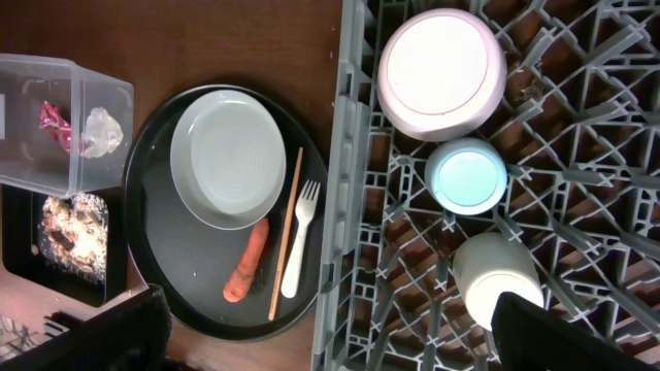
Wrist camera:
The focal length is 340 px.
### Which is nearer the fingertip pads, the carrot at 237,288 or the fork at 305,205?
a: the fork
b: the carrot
a: the fork

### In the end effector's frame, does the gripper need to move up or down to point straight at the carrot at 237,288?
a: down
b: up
a: down

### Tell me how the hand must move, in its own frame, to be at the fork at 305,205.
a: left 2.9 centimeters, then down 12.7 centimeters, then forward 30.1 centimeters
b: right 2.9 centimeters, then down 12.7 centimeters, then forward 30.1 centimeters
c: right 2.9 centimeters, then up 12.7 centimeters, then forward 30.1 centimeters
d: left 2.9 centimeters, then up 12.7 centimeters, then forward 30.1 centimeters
a: left 2.9 centimeters, then down 12.7 centimeters, then forward 30.1 centimeters

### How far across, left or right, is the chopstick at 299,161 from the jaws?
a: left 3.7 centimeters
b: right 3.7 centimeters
a: left 3.7 centimeters

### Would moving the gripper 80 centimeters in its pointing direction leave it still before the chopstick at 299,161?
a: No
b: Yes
a: No

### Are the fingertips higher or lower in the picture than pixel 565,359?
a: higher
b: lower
a: higher

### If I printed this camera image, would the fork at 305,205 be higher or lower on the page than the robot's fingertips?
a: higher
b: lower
a: higher

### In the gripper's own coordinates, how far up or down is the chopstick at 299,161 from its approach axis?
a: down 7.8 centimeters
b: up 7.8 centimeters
a: down 7.8 centimeters

